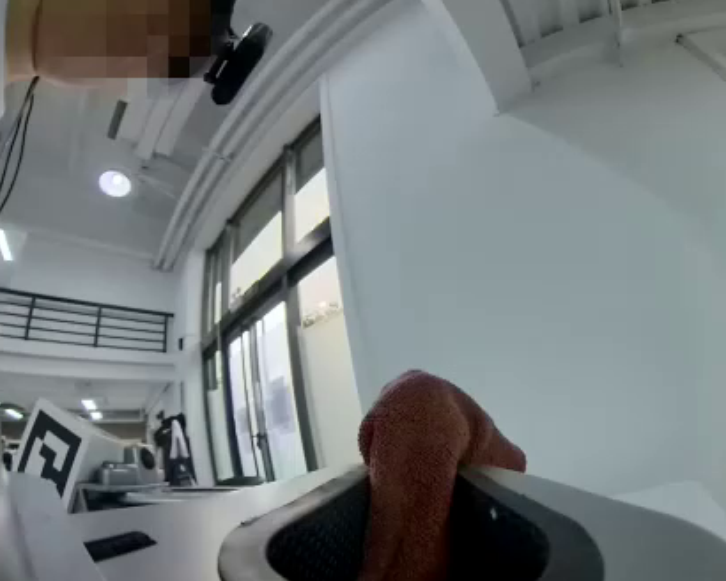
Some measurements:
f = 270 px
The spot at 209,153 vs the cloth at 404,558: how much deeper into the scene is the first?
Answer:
3487 millimeters
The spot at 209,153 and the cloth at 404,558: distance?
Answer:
4610 millimeters
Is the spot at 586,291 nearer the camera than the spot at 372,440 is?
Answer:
No
